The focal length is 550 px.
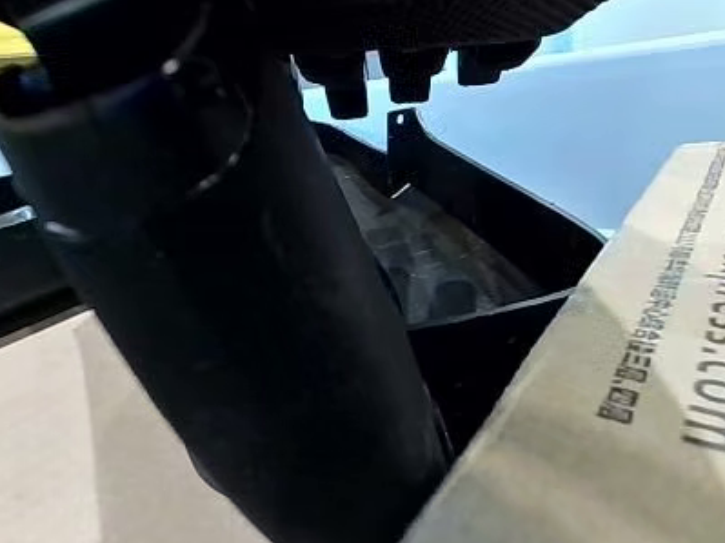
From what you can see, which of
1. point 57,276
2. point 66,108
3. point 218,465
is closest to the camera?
point 66,108

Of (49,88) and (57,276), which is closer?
(49,88)

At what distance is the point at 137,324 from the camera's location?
61mm

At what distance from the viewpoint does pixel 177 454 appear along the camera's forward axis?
0.404 ft

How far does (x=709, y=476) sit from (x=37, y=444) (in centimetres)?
13.9

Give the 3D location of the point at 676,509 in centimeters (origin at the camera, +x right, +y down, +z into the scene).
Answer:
(3.2, 2.4, 5.8)

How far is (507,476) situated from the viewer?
64 millimetres

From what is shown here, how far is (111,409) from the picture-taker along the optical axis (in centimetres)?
14.1

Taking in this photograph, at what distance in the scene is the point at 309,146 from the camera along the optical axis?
6.2 centimetres

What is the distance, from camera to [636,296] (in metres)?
0.090

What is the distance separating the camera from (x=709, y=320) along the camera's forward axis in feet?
0.272

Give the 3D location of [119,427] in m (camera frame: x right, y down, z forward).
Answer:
(-0.059, 0.038, 0.135)

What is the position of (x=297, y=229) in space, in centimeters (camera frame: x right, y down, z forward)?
(-0.7, -0.5, 6.2)

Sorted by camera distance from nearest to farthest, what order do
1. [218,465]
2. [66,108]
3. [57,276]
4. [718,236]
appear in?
1. [66,108]
2. [218,465]
3. [718,236]
4. [57,276]

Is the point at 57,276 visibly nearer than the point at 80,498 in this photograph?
No

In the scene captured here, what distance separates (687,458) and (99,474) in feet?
0.376

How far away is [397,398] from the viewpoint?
0.236 ft

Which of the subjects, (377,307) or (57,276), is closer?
(377,307)

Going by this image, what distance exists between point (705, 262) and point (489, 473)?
0.061m

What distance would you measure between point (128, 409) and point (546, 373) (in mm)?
107

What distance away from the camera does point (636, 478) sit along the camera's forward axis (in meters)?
0.062

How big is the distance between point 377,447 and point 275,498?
0.015 meters
